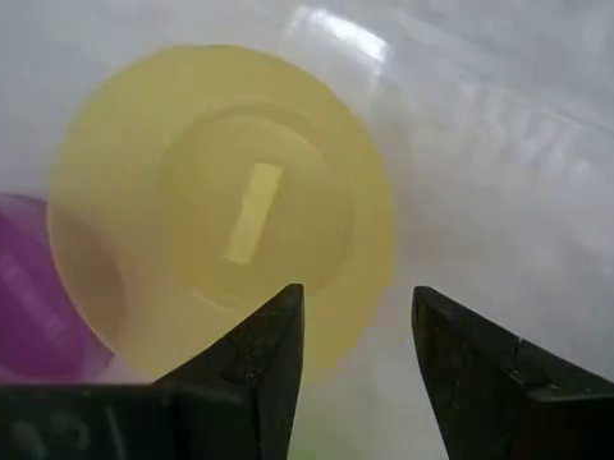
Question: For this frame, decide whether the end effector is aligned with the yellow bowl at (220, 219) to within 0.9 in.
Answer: no

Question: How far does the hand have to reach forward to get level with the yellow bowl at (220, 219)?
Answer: 2.7 in

